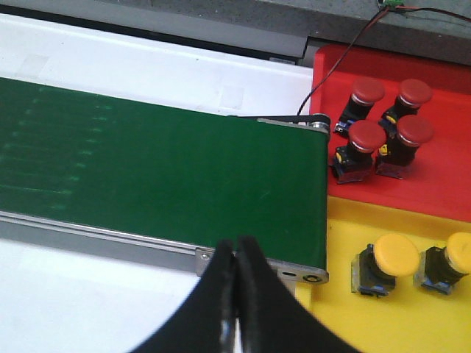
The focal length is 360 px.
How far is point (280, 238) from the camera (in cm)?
31.2
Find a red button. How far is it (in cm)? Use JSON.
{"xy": [366, 135], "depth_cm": 37.1}
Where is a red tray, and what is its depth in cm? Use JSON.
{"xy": [436, 189], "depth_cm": 43.1}
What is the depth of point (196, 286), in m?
0.09
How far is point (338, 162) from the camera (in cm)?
40.5
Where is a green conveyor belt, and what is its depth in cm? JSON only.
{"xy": [90, 159], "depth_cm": 34.2}
